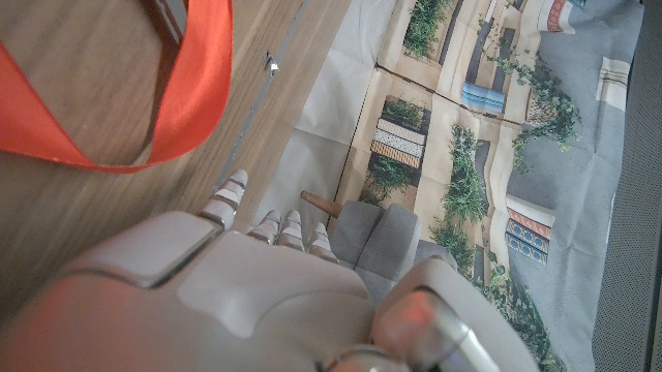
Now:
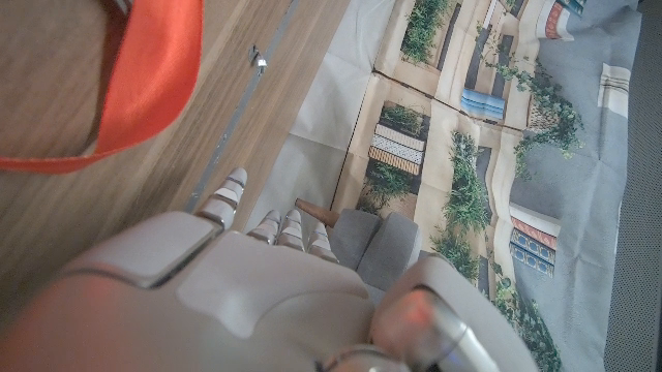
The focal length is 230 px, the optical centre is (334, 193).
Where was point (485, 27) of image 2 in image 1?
[487, 20]
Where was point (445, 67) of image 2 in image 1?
[446, 61]
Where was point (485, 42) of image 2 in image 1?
[487, 36]
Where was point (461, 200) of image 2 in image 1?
[460, 192]
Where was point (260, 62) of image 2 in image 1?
[272, 66]
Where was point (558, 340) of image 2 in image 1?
[548, 323]
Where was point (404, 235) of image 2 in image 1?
[405, 225]
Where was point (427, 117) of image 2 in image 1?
[428, 111]
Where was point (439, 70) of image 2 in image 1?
[440, 65]
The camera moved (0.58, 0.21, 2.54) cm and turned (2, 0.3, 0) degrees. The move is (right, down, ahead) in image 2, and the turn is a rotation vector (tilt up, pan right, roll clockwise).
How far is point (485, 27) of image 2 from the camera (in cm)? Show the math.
In image 1: (487, 20)
Lens distortion: small, but non-square pixels can throw off triangulation
Estimated depth: about 67.5 cm
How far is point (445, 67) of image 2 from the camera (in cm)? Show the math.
In image 1: (446, 61)
Lens distortion: small, but non-square pixels can throw off triangulation
Estimated depth: about 64.0 cm
